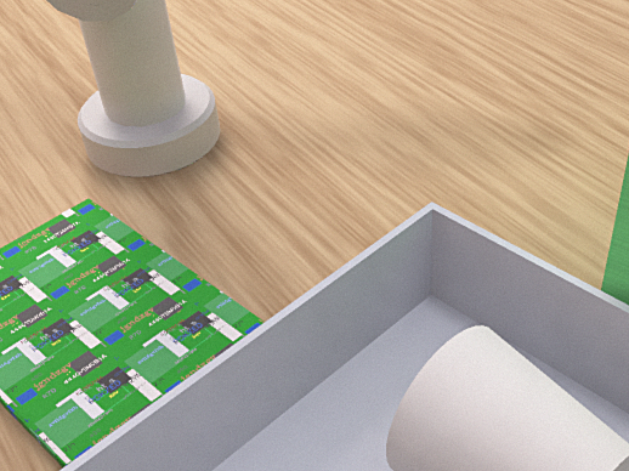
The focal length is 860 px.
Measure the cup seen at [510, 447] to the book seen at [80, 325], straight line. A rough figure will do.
30 cm
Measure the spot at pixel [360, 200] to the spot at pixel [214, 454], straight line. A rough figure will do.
25 cm
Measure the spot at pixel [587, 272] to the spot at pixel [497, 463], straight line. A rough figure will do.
23 cm
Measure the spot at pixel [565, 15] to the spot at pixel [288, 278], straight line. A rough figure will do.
44 cm
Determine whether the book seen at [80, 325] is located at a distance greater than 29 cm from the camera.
yes
